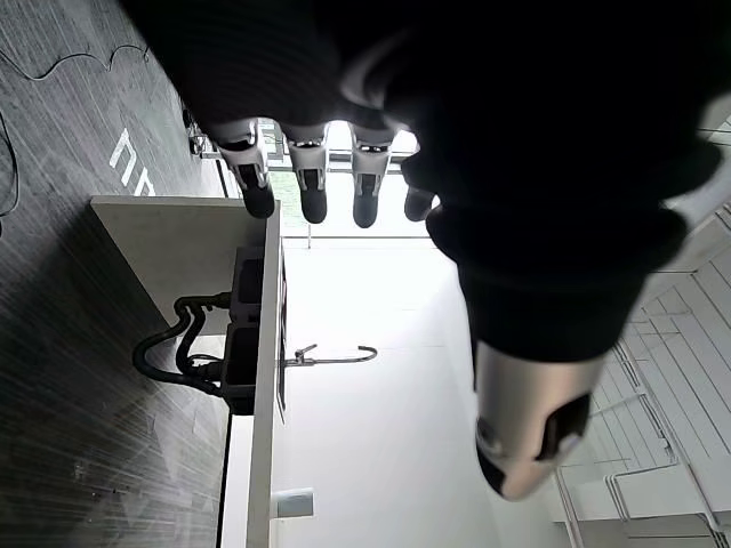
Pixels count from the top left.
In this photo, does the surface at 186,62 lie less than 4 centimeters from the point the shot was taken from?
(1) Yes
(2) No

2

Of the two, the surface at 459,226 and the surface at 65,206, which one is farther back?
(1) the surface at 65,206
(2) the surface at 459,226

1

Guess how far the surface at 442,227 is from the lens.
(1) 28 centimeters
(2) 15 centimeters
(3) 8 centimeters

3

Given 16 centimeters, is the surface at 427,139 nearer the camera than that?
(1) No
(2) Yes

2

what is distance of the surface at 97,170 to the camera
(1) 136 centimeters
(2) 282 centimeters
(3) 584 centimeters
(4) 1210 centimeters

1

Distance from camera to the surface at 583,313: does it exceed 4 centimeters?
(1) No
(2) Yes

2

